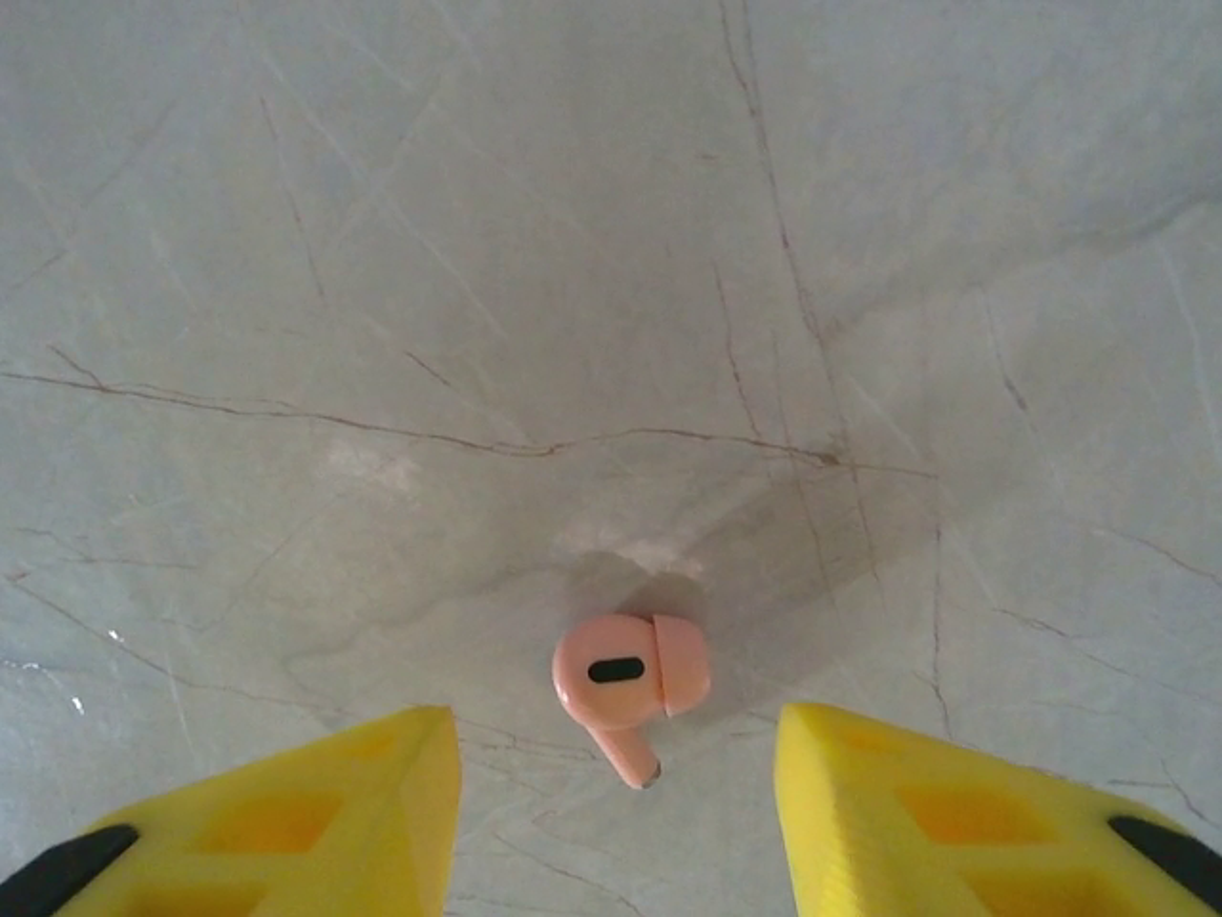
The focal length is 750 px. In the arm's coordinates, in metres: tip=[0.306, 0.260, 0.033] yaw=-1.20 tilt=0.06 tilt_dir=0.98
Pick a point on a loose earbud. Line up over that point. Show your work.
Loose earbud: pixel (627, 673)
Spot straight below the gripper: (616, 680)
Offset right in the picture ≈ 0.001 m
Offset up in the picture ≈ 0.001 m
Picture right, in the arm's axes = (cos(yaw), sin(yaw)) = (cos(-1.20), sin(-1.20)) = (0.362, -0.932)
Picture up, in the arm's axes = (-sin(yaw), cos(yaw)) = (0.932, 0.362)
Move = offset right × picture right + offset up × picture up = 0.001 × (0.362, -0.932) + 0.001 × (0.932, 0.362) = (0.001, -0.001) m
Target = tip + move = (0.306, 0.260) + (0.001, -0.001) = (0.307, 0.259) m
Distance to move = √(0.001² + (-0.001)²) = 0.001 m
Lined up before moving (within 0.02 m)? 0.001 < 0.02, so yes
